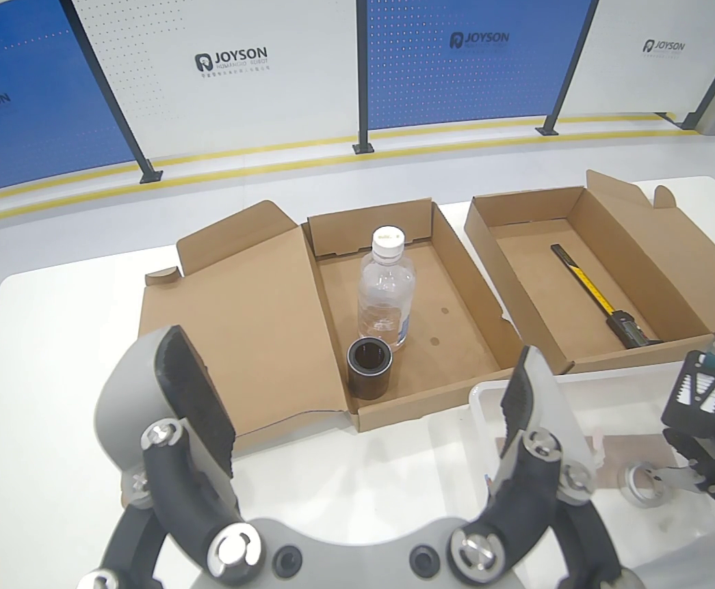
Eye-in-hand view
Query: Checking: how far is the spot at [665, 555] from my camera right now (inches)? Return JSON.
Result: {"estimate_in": 11.1}
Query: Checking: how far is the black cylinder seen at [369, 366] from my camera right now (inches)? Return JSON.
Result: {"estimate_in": 15.1}
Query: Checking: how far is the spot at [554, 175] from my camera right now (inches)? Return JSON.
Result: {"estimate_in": 87.7}
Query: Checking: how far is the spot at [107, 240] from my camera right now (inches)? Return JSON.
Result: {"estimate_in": 75.2}
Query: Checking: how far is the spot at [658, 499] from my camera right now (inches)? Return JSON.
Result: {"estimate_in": 12.5}
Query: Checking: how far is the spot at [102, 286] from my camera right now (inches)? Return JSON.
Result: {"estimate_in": 20.8}
